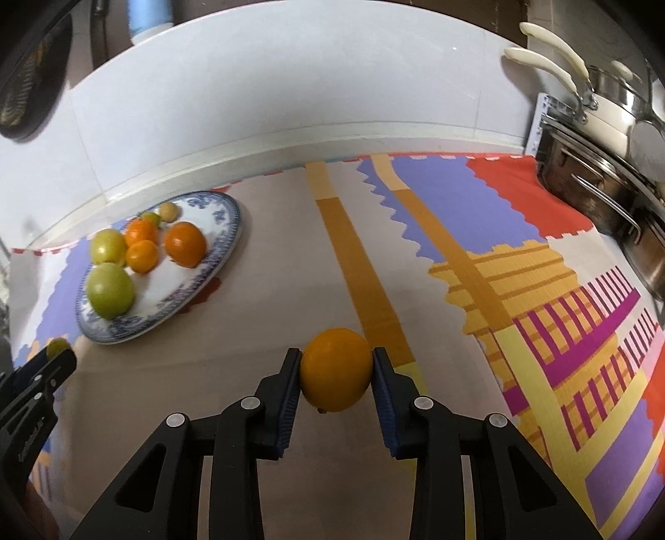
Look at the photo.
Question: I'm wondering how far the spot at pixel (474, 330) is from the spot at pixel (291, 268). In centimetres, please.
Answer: Approx. 14.4 centimetres.

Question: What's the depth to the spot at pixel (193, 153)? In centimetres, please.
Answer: Approx. 26.3 centimetres.

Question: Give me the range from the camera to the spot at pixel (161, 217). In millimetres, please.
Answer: Approx. 248 millimetres.

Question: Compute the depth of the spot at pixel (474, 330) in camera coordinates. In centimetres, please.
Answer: Approx. 15.6 centimetres.

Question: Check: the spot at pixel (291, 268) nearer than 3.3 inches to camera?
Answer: No.

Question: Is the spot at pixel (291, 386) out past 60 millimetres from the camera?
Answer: Yes.

